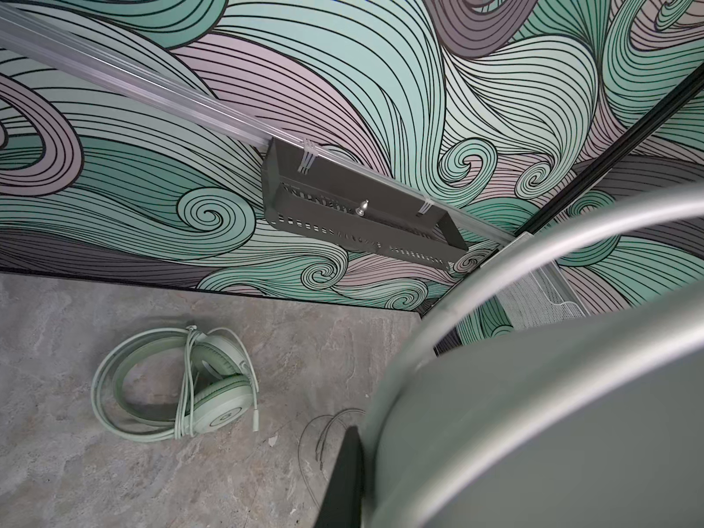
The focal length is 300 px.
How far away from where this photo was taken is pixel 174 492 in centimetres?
45.8

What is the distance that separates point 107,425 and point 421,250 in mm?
571

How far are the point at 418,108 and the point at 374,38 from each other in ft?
0.432

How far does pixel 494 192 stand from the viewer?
71.1cm

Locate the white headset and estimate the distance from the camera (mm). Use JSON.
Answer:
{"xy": [222, 408], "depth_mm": 476}

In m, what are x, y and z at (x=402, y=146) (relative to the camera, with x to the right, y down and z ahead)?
(0.098, -0.208, 0.566)

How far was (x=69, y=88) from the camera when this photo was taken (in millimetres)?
399

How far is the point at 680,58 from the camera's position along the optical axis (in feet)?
1.824

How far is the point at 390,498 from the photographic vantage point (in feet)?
0.194

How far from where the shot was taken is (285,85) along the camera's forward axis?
0.449m

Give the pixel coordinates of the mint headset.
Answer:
(179, 389)

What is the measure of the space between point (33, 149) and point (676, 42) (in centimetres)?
108.0

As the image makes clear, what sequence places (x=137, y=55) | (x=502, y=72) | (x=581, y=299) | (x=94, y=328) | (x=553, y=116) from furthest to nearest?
(x=581, y=299)
(x=553, y=116)
(x=94, y=328)
(x=502, y=72)
(x=137, y=55)

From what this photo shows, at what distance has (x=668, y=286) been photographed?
0.578m

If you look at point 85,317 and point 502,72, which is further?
point 85,317

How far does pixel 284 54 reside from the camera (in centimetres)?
42.1

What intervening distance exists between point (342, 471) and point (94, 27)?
0.510 meters

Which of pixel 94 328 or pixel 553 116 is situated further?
pixel 553 116

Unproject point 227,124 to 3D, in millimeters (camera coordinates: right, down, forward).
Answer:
(-176, -185, 437)
